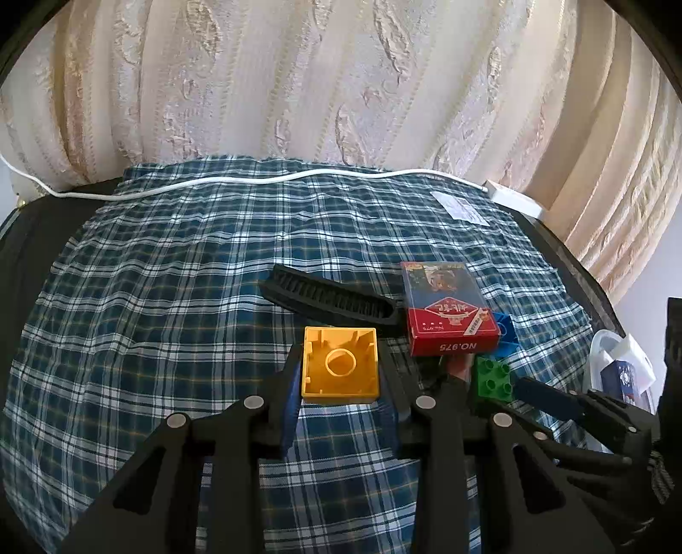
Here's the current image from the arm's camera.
**Question:** The yellow block located at (340,367) is it farther from camera than the tabletop located at (171,298)?
**Answer:** no

**Question:** The point at (483,153) is it farther from camera than the point at (500,416)?
**Answer:** yes

**Question:** The point at (354,331) is it farther from camera than the point at (450,179)?
**Answer:** no

**Question:** The point at (430,291) is it farther from camera than the point at (533,163)?
**Answer:** no

**Question:** What's the distance from my viewpoint to the point at (211,440)?
**Answer:** roughly 64 mm

**Question:** How far is the yellow block located at (340,367) located from the point at (211,440)?
**Answer:** roughly 60 mm

